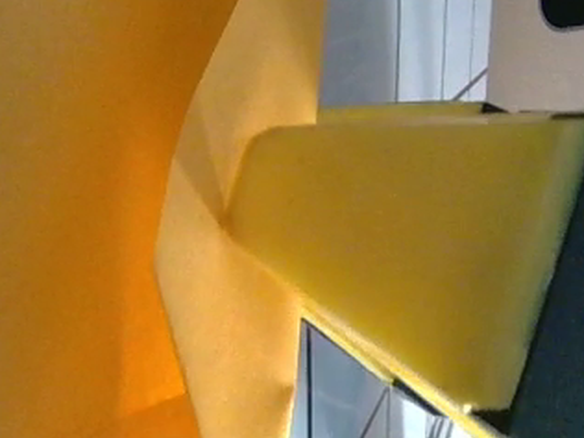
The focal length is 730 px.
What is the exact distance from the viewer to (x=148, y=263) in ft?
0.395

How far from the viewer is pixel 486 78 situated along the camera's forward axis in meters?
0.585

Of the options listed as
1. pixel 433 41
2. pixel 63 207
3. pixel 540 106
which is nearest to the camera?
pixel 63 207

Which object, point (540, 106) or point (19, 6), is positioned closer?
point (19, 6)

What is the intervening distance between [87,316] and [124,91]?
34 mm

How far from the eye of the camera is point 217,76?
0.115 meters

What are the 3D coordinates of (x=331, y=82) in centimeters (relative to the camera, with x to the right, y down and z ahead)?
(1.1, -3.8, 20.4)

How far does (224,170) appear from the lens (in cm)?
11.7

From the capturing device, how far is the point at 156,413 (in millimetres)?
125

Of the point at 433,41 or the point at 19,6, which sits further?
the point at 433,41

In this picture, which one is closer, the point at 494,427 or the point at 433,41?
the point at 494,427

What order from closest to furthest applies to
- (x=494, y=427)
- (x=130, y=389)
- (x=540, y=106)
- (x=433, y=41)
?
1. (x=494, y=427)
2. (x=130, y=389)
3. (x=433, y=41)
4. (x=540, y=106)

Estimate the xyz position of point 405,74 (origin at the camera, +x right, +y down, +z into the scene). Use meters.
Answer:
(0.045, -0.057, 0.290)

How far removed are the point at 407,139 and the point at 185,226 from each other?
0.040 m

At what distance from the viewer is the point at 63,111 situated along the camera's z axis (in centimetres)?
9.6

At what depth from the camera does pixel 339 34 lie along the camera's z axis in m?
0.205

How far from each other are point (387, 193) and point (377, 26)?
6.79 inches

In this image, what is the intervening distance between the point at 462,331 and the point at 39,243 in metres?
0.055

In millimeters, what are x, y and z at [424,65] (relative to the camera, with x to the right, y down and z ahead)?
(57, -67, 320)

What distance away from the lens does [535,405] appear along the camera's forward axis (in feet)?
0.260

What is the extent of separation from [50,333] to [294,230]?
0.119 ft

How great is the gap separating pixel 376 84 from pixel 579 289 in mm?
178

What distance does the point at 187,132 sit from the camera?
111 mm
